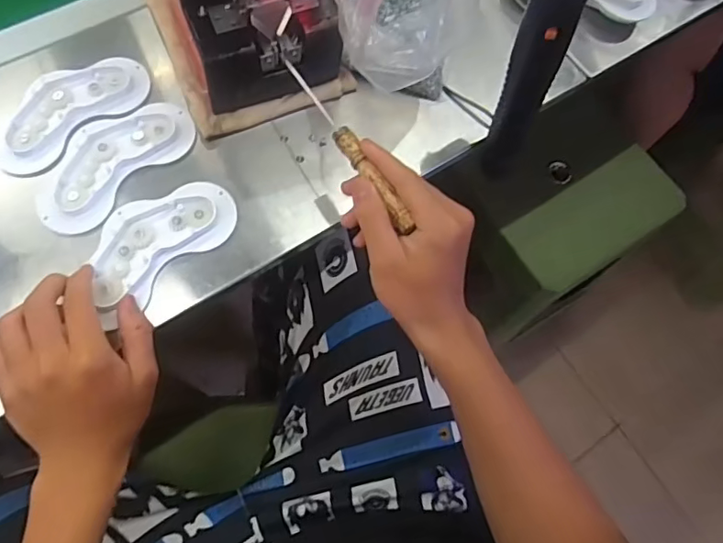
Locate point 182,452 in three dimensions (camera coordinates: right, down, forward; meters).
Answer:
(-0.207, 0.204, 0.638)

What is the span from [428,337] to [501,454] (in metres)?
0.093

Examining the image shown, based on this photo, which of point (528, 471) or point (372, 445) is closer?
point (528, 471)

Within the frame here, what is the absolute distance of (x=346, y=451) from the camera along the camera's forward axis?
0.526 meters

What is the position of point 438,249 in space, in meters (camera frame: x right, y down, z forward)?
(0.051, -0.017, 0.371)

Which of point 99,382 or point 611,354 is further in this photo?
point 611,354

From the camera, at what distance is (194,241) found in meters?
0.440

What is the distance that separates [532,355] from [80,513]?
1.156 m

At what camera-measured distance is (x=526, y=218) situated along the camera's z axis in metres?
0.799

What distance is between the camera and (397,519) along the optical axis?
0.508m

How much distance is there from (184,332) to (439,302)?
0.866 meters

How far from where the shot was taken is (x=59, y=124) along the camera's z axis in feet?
1.488

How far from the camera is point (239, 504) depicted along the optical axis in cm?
52.4

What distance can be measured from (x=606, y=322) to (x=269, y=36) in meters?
1.038

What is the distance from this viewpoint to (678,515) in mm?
1291

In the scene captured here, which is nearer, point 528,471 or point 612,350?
point 528,471

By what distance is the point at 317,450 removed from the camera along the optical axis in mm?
534

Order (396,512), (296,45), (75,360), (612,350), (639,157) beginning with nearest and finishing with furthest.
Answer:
(75,360) → (296,45) → (396,512) → (639,157) → (612,350)

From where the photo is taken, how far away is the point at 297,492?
52.1 centimetres

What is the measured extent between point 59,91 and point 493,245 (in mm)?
610

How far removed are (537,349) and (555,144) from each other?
643 millimetres

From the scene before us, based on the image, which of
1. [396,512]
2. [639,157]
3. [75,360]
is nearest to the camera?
[75,360]

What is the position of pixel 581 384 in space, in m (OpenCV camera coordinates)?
(0.486, 0.243, 1.288)
